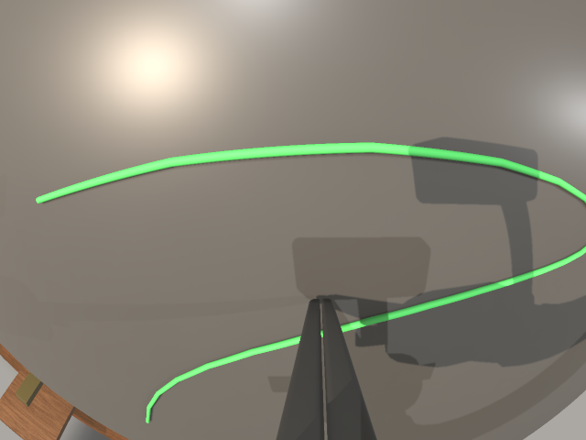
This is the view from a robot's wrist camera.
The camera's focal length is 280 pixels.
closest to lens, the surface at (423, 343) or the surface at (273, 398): the surface at (423, 343)
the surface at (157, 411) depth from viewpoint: 204 mm
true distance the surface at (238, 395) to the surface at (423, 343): 136 mm
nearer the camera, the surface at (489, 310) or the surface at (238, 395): the surface at (489, 310)
